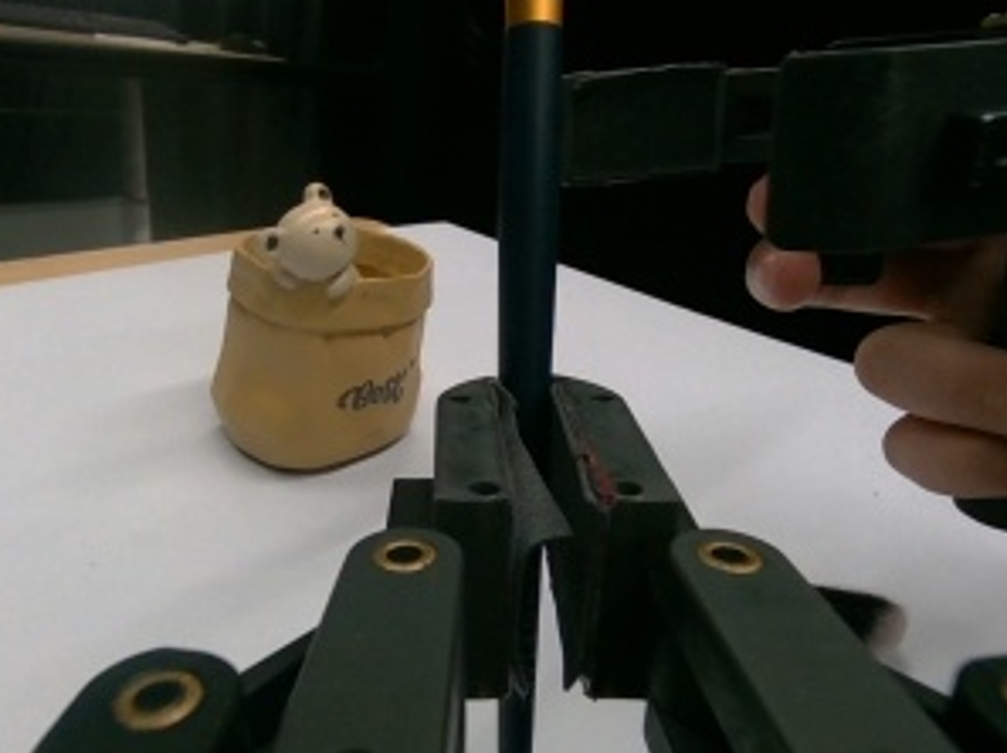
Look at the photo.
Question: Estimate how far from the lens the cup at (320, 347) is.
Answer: 26.0 cm from the camera.

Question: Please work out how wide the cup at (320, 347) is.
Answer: 7.2 cm

